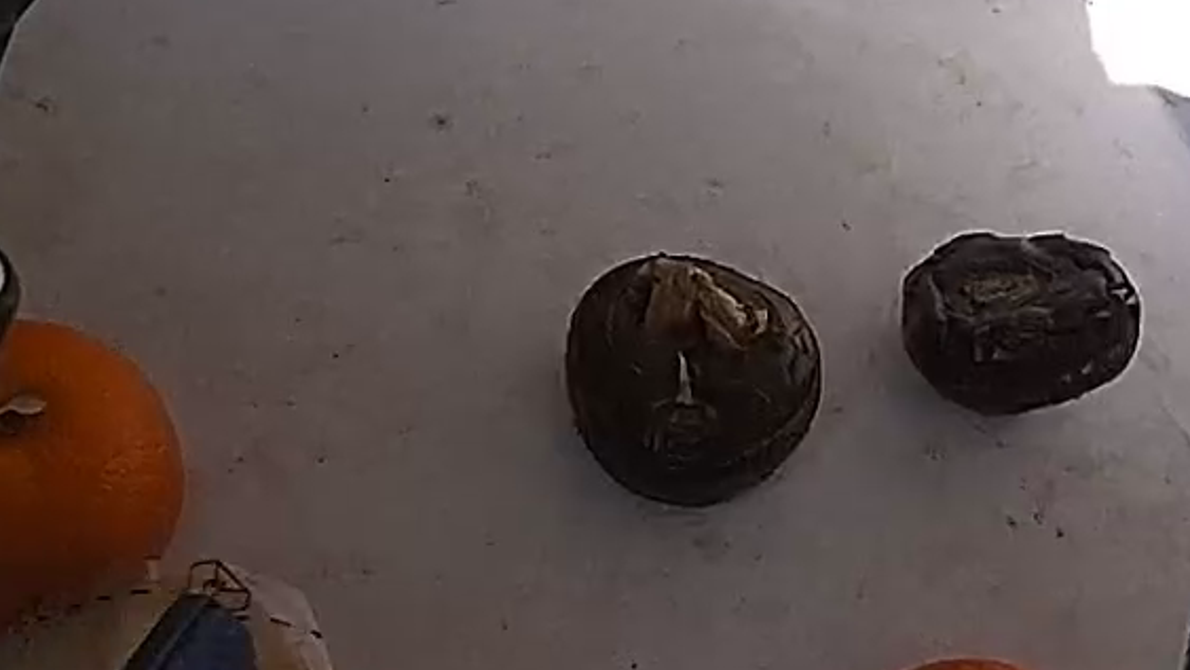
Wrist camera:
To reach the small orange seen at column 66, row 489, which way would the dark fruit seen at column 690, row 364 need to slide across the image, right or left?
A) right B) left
B
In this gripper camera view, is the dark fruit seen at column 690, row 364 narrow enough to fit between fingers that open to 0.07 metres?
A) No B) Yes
B
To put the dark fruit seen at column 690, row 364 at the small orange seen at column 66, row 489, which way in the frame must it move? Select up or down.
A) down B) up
A
